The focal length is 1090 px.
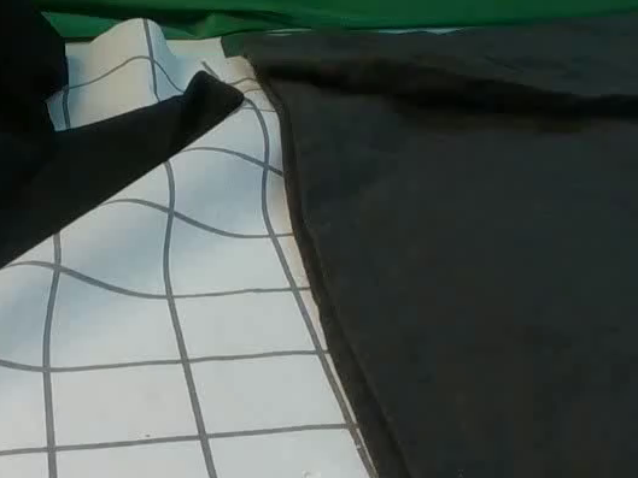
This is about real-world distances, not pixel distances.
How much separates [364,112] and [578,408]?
20.7 centimetres

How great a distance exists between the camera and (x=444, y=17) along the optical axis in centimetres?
66.5

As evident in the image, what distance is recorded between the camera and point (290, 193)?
0.464 metres

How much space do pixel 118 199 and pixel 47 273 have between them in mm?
53

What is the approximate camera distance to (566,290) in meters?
0.421

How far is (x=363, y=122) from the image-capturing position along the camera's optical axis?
515mm

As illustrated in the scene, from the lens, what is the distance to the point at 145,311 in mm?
390

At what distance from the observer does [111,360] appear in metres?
0.364

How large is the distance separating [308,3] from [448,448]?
1.207 ft

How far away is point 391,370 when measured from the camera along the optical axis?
37.1 centimetres

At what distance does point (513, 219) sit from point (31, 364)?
205mm

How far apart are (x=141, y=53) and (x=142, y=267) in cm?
17.5

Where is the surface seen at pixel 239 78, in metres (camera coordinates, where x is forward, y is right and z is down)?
(0.570, -0.041, -0.083)

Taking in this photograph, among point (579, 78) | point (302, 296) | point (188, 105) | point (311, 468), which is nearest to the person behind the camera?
point (311, 468)

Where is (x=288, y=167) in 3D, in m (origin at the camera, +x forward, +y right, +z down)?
(0.475, -0.013, -0.031)

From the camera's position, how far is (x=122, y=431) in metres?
0.333

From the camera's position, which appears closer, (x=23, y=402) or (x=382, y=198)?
(x=23, y=402)

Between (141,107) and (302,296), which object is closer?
(302,296)

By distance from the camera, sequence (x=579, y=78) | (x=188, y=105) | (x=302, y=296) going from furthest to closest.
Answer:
(x=579, y=78) → (x=188, y=105) → (x=302, y=296)

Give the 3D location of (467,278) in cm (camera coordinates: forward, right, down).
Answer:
(42.3, 5.5, 1.5)

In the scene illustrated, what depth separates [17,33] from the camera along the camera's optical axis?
49.1cm

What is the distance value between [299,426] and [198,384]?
0.038 metres

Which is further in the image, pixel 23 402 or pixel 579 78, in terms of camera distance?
pixel 579 78
